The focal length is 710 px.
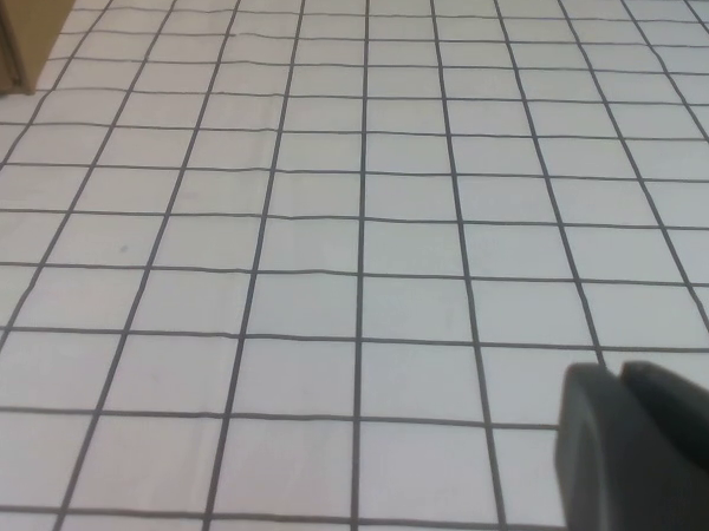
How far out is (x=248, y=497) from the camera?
237 millimetres

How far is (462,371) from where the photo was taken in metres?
0.278

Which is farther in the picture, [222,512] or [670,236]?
[670,236]

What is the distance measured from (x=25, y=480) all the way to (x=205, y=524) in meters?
0.065

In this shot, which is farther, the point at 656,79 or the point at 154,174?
the point at 656,79

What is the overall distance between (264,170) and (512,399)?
18.2cm

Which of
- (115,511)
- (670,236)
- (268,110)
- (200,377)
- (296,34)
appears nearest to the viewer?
(115,511)

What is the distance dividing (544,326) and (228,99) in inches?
9.37

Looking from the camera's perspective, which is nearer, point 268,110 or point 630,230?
point 630,230

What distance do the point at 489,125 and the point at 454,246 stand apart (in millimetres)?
110

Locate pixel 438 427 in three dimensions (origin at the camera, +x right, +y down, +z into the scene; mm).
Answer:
(31, 59, 258)

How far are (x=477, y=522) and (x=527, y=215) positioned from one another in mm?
167

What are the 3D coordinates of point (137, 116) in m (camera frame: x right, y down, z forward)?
(-0.125, -0.087, 0.414)

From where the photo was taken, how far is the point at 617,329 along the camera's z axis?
296 millimetres

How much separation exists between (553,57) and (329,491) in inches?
13.57

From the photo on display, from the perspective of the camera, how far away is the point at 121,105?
1.384 ft

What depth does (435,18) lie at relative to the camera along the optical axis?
1.695ft

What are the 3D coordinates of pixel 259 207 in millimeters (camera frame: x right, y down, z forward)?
(-47, -29, 353)

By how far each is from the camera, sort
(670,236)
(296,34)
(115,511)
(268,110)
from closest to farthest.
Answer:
(115,511)
(670,236)
(268,110)
(296,34)

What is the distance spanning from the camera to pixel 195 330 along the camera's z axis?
29.1cm

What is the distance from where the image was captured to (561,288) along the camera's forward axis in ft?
1.027

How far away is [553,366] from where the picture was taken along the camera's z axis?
28.1cm

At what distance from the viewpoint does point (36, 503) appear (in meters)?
0.234
